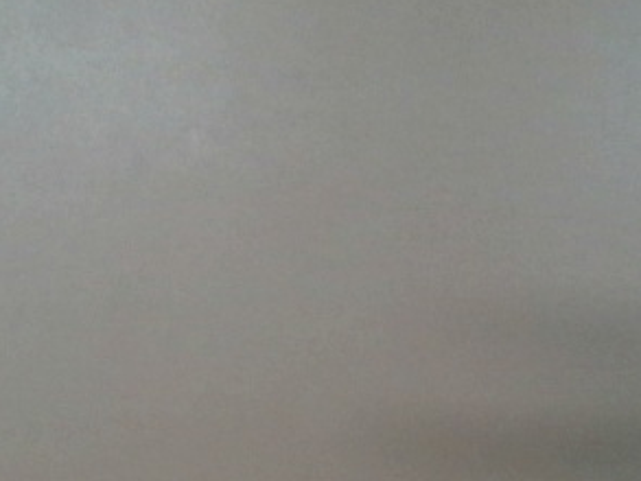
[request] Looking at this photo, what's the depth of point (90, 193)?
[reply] Roughly 591 millimetres.
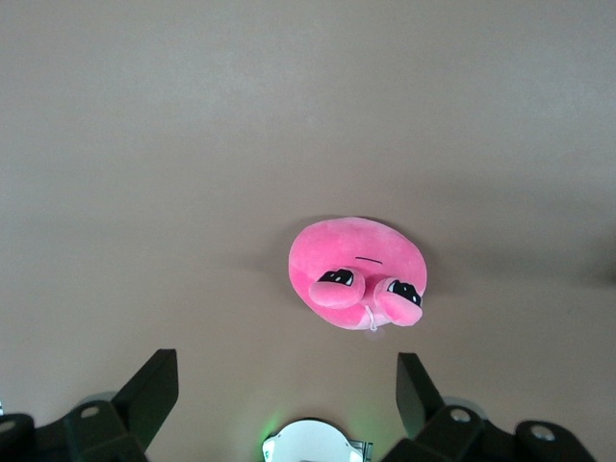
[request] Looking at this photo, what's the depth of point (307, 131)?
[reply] Roughly 526 millimetres.
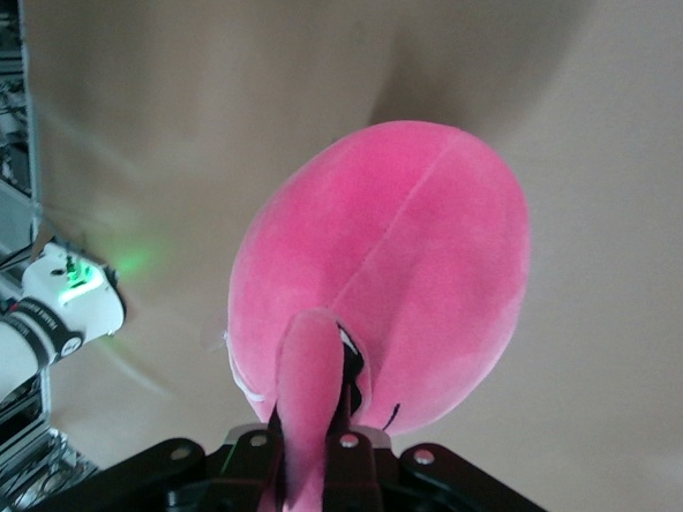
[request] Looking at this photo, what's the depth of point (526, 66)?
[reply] Roughly 414 millimetres.
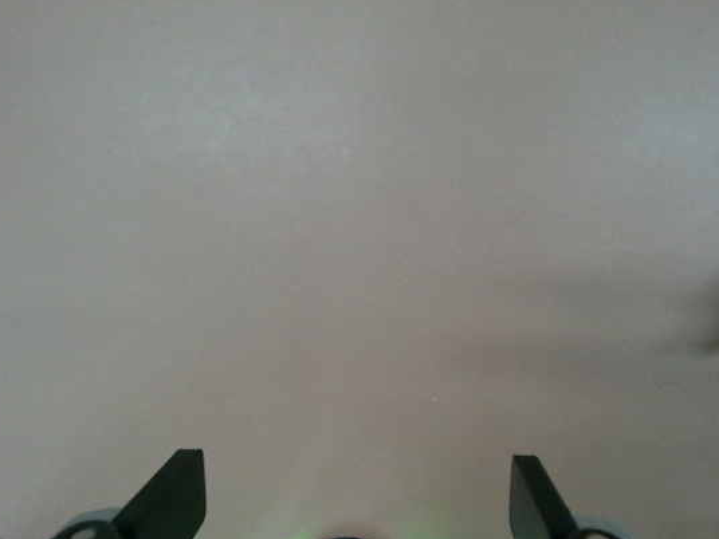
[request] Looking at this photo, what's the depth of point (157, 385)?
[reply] Roughly 688 millimetres.
